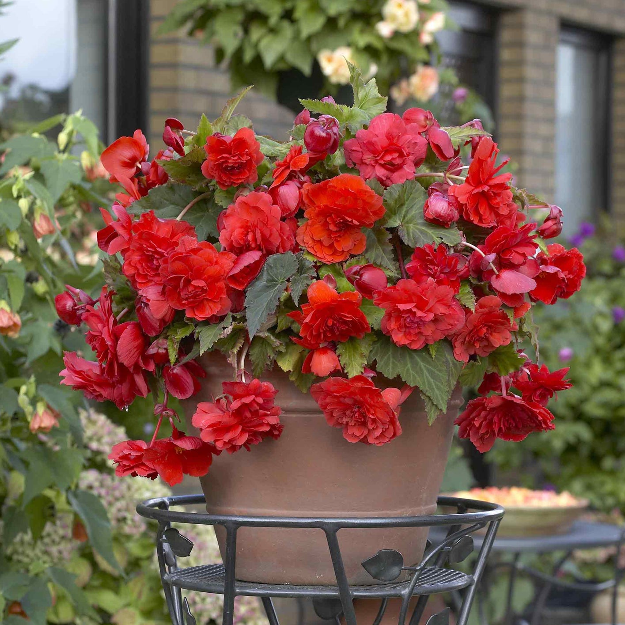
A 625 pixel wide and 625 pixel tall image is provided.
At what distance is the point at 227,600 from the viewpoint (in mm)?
2110

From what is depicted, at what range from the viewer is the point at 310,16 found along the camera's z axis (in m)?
5.35

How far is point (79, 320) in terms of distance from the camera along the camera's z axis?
2324mm

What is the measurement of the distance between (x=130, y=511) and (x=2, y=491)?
0.45m

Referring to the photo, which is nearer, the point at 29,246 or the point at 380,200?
the point at 380,200

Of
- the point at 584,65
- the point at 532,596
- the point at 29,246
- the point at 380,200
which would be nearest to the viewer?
the point at 380,200

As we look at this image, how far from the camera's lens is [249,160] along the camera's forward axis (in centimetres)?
208

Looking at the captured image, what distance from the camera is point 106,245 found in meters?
2.26

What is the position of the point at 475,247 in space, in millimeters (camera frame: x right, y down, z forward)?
(181, -73, 2121)

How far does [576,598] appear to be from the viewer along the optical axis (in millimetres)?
8107

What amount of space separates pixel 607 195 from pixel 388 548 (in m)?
8.22

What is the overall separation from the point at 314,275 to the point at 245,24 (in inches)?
142

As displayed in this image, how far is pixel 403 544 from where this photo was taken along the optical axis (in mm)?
2212

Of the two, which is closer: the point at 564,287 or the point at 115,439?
the point at 564,287

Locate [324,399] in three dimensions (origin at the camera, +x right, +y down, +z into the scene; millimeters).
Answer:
(12, 91, 1993)

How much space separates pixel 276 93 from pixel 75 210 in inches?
87.4

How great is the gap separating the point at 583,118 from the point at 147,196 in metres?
8.15

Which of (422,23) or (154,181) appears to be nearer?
(154,181)

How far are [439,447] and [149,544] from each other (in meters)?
1.68

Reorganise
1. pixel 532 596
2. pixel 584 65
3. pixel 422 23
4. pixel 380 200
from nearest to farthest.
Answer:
pixel 380 200 < pixel 422 23 < pixel 532 596 < pixel 584 65

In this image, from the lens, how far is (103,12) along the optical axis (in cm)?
608

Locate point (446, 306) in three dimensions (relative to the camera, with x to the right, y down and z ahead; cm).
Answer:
(14, -1, 198)

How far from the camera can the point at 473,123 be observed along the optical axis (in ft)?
7.64
